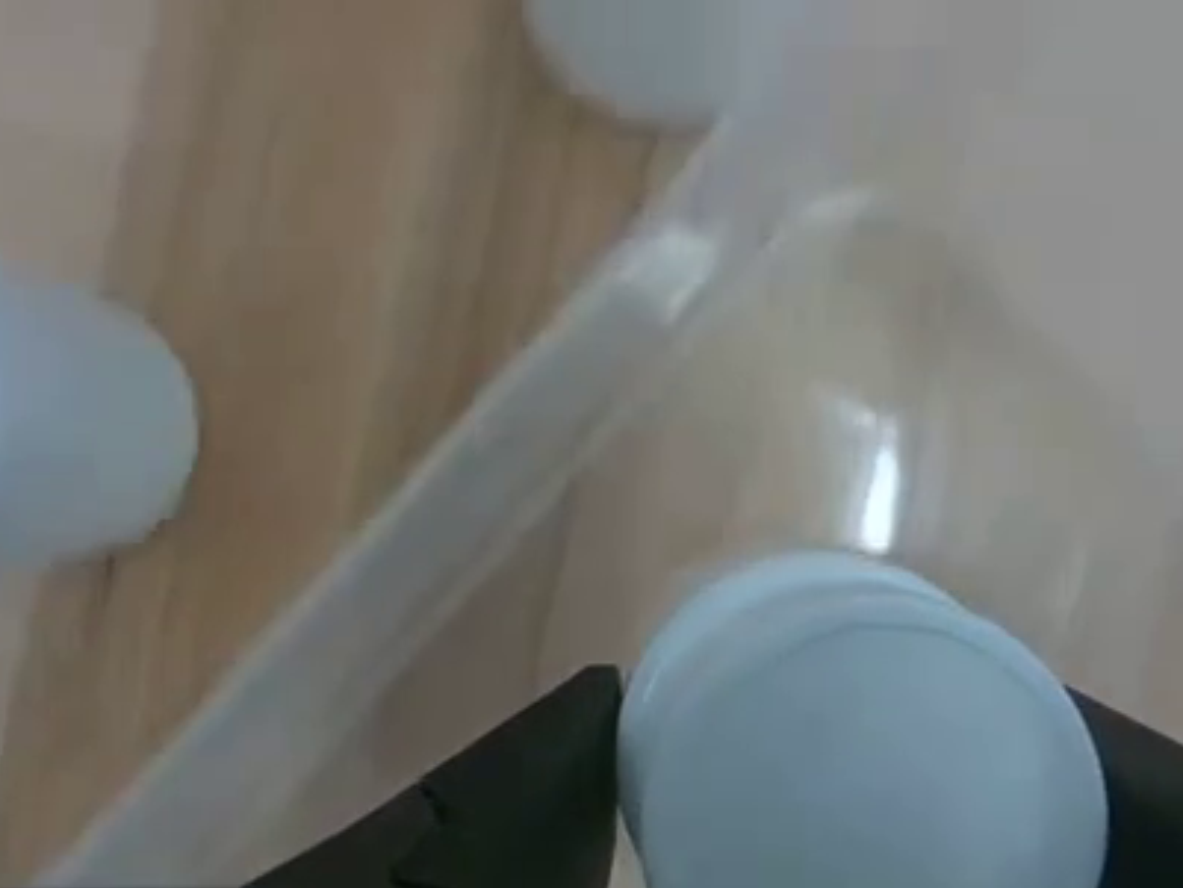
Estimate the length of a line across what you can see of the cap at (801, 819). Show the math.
Real size ≈ 3.6 cm
Endpoints: (642, 869), (1088, 731)
Size in pixels = sqrt((1088 - 642)^2 + (869 - 731)^2) = 467 px
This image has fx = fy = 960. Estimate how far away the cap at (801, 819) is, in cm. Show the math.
Distance = focal length * real size / size in pixels = 960 * 3.6 / 467 = 7.4 cm
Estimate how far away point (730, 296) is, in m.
0.149
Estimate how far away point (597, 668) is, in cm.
10.4
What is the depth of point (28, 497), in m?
0.108
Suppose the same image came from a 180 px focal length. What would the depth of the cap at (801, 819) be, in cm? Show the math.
Distance = focal length * real size / size in pixels = 180 * 3.6 / 467 = 1.4 cm
